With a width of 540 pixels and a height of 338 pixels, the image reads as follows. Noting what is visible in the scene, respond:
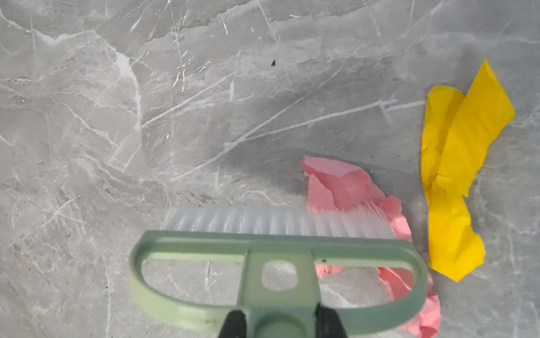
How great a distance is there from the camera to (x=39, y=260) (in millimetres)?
271

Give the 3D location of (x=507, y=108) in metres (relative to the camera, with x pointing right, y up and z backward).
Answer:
(0.104, 0.025, -0.162)

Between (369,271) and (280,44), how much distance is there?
123mm

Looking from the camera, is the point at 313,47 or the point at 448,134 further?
the point at 313,47

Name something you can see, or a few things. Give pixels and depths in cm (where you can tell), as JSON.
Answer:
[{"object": "pink scrap", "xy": [343, 185], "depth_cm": 19.2}, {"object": "green brush", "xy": [280, 247]}, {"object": "yellow scrap", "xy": [455, 160], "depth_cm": 17.1}]

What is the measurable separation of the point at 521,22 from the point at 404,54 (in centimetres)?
5.5

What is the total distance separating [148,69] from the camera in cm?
24.3

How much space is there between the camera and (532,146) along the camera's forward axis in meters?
0.17

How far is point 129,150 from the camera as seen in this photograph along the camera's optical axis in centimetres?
24.7

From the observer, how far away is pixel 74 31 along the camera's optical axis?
26.5cm

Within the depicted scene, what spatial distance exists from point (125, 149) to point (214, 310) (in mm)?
165

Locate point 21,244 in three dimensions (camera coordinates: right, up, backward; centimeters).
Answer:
(-17.0, -4.6, -27.6)

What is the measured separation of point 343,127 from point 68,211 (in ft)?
0.62

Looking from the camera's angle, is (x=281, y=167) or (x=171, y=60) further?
(x=171, y=60)

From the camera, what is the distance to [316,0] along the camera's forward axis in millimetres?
205

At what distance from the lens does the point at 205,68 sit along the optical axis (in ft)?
0.75

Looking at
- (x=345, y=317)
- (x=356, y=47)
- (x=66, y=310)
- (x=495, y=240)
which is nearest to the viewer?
(x=345, y=317)

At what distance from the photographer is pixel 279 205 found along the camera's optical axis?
0.21 metres
